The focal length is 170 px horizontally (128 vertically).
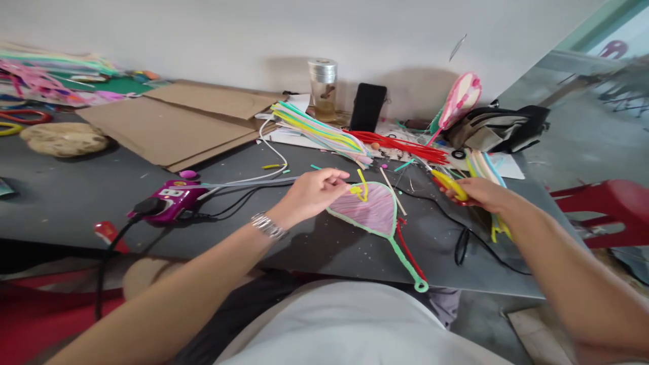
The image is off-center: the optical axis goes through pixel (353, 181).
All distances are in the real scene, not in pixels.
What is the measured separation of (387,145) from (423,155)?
0.360 ft

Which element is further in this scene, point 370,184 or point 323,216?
point 370,184

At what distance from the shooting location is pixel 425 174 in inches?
17.30

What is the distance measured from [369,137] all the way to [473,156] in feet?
0.985

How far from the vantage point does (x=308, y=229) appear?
31.6cm

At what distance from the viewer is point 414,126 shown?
529 millimetres

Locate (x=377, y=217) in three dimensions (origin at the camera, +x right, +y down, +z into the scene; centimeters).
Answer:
(5.0, 9.8, 33.7)

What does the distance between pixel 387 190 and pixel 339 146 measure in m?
0.187

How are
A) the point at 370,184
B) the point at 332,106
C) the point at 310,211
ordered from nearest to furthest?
the point at 310,211, the point at 370,184, the point at 332,106

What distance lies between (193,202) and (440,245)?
19.22 inches

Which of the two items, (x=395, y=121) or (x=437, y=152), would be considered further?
(x=395, y=121)

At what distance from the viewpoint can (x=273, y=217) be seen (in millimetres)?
213

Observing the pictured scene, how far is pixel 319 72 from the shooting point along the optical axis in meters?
0.392

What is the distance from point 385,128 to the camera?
0.545 m

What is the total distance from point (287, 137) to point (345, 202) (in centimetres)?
29.5

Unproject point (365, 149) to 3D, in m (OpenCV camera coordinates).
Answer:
(0.029, -0.102, 0.402)

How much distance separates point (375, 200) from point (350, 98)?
436mm

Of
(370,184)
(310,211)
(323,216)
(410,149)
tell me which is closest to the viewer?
(310,211)

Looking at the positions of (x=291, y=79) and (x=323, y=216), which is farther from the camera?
(x=291, y=79)

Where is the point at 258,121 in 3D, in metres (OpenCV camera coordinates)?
(-0.270, -0.225, 0.468)

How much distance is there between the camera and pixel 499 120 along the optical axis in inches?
16.33

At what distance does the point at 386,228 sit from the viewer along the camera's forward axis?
0.323 metres

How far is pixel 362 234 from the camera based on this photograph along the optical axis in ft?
1.058
